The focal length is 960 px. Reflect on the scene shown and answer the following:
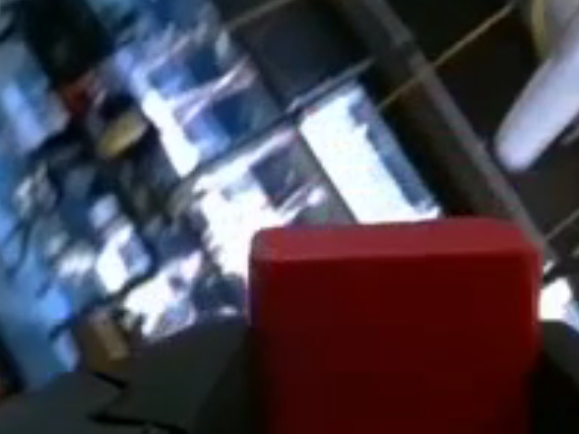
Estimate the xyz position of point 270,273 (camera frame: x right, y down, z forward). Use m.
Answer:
(-0.002, 0.006, 0.095)

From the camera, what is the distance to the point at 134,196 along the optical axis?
4354 mm

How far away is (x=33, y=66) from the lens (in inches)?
174.88

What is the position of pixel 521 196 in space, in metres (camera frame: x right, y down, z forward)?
(1.172, -0.105, 4.838)

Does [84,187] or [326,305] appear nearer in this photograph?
[326,305]

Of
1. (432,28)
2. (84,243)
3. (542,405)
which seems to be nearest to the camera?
(542,405)

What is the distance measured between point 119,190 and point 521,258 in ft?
14.17

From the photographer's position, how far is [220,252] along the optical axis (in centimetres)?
443.2

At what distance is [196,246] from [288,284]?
14.154ft

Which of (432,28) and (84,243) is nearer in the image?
(84,243)

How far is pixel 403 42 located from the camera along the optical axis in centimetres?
480.3

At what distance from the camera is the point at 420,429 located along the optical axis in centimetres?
9.8

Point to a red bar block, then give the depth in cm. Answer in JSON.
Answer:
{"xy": [394, 400], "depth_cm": 9.8}

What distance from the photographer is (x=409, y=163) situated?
477.6 centimetres

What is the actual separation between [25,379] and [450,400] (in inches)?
98.05

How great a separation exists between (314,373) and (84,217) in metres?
4.39

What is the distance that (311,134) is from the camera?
4.71 meters

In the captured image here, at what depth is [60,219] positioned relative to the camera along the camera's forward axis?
14.467 ft
